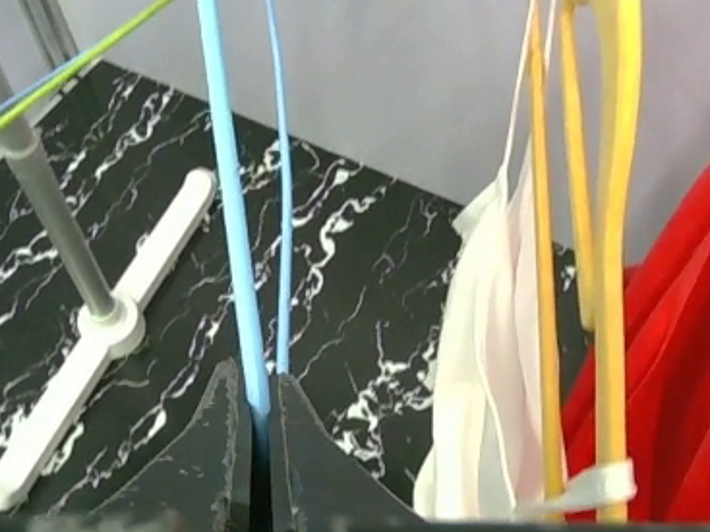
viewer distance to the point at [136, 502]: 80 millimeters
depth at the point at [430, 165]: 746 millimeters
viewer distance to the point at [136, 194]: 778 millimeters
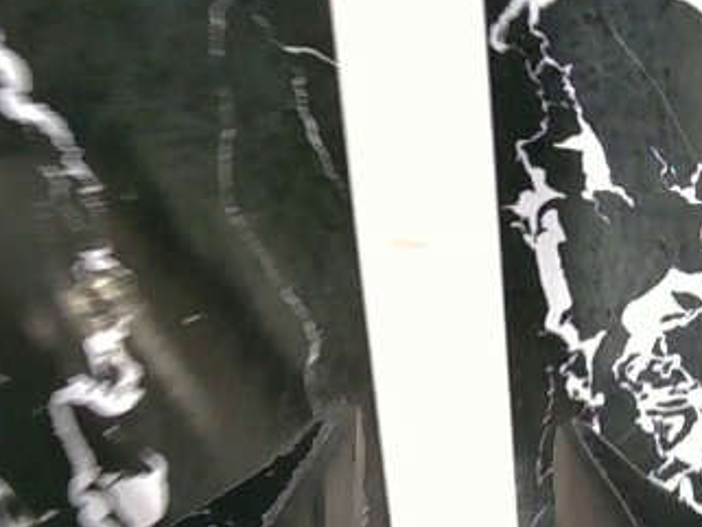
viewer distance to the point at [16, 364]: 210 millimeters
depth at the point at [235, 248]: 201 millimeters
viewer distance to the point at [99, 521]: 217 millimeters
